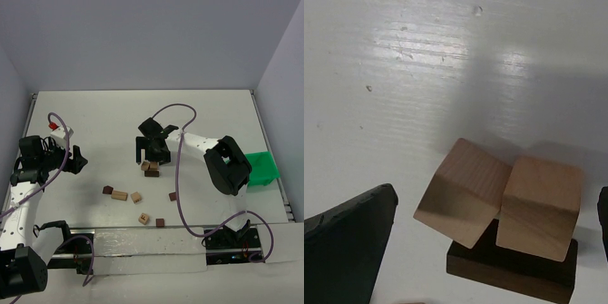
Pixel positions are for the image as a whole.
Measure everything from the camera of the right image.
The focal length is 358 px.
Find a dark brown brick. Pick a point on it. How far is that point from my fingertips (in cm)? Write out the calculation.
Where the fingertips would meet: pixel (495, 194), depth ≈ 14.9 cm
Dark brown brick: pixel (514, 269), depth ≈ 16.2 cm
Ahead = object depth − fingertip depth = 16.2 − 14.9 = 1.3 cm
Right of the fingertips ≈ 0.8 cm
Down from the fingertips ≈ 3.6 cm
Straight-line distance = √(ahead² + right² + down²) = √(1.3² + 0.8² + 3.6²) = 3.9 cm
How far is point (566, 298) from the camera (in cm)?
16.0
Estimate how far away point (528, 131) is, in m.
0.154
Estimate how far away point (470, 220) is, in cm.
14.7
